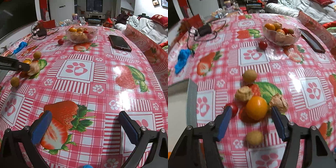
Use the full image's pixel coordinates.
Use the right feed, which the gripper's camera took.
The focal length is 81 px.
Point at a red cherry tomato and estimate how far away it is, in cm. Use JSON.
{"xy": [233, 108], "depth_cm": 12.6}
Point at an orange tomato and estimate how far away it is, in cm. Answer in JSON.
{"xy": [256, 109], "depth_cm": 11.3}
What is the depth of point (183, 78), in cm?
18.5
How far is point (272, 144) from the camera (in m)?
0.111
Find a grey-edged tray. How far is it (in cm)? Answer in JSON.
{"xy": [191, 97], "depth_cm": 13.4}
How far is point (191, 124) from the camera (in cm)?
11.2
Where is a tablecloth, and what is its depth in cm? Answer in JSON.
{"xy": [312, 71], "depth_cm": 16.8}
